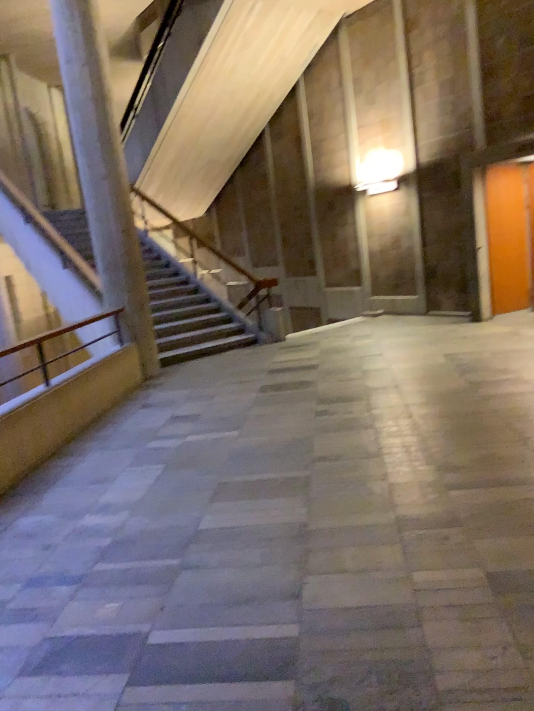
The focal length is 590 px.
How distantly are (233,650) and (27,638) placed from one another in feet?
2.85

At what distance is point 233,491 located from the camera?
3.50m

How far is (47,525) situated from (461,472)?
7.85 feet

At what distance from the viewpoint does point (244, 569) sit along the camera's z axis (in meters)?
2.66

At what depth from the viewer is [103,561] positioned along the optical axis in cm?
290

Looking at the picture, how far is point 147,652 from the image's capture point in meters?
2.19

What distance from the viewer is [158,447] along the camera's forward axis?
4438mm

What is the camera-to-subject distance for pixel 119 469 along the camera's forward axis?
4.12m

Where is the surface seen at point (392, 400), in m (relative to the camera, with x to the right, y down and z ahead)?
(1.03, 0.43, 4.81)

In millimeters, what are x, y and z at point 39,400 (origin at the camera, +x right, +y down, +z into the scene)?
(-1785, 412, 4652)

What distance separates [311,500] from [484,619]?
1.28m

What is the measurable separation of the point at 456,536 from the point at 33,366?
3.56 meters

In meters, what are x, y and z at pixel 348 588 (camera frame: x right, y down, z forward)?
(0.33, 0.98, 2.41)

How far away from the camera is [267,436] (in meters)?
4.34

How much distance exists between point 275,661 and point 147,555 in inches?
41.2

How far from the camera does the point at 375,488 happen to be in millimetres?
3295

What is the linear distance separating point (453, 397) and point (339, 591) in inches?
105

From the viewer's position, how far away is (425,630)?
2.10 metres
